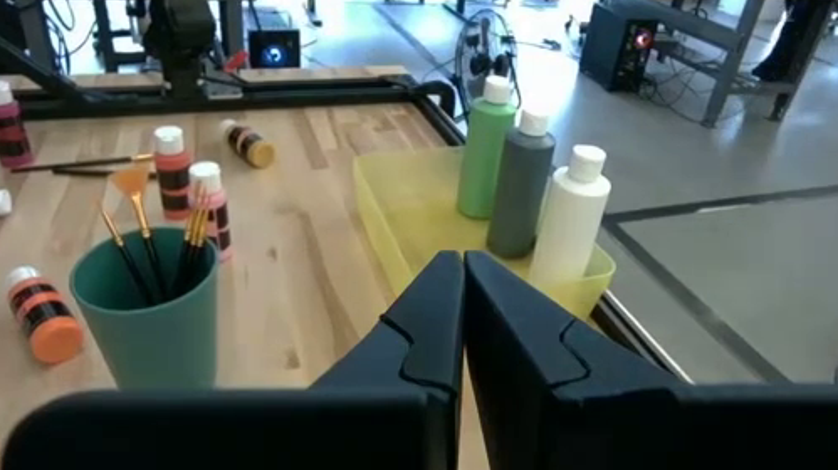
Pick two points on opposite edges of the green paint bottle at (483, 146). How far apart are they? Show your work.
Real size ≈ 16.8 cm
Edges: (467, 216), (501, 77)
Size in pixels = sqrt((501 - 467)^2 + (216 - 77)^2) = 143 px
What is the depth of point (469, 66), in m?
2.74
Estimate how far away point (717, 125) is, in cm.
324.7
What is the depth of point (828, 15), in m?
3.10
